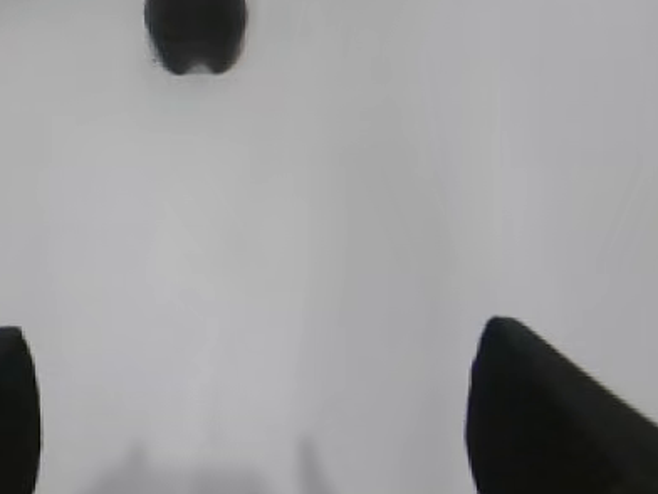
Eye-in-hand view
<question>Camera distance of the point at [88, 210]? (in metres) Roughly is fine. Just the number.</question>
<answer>0.39</answer>
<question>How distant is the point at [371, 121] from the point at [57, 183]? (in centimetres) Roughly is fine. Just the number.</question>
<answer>17</answer>
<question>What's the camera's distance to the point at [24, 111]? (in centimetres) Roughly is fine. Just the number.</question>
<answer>42</answer>
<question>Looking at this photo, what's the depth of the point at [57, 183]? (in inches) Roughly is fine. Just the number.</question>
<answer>16</answer>
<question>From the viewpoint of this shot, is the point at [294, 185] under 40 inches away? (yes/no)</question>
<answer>yes</answer>
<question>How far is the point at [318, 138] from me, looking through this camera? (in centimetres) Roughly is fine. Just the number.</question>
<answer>43</answer>
